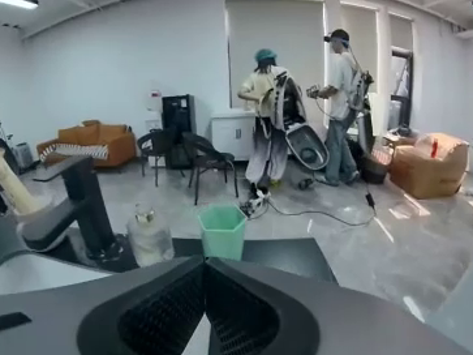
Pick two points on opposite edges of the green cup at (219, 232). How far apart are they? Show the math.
Real size: about 6.1 cm
Endpoints: (201, 232), (244, 232)
Size in the image = 244 - 201 = 43 px
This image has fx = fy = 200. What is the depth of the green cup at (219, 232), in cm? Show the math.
Distance = focal length * real size / size in the image = 200 * 6.1 / 43 = 28.4 cm
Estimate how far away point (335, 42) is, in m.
1.690
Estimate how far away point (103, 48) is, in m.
2.708
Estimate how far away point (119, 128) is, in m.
3.007
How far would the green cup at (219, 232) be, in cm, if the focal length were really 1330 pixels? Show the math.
Distance = focal length * real size / size in the image = 1330 * 6.1 / 43 = 188.7 cm
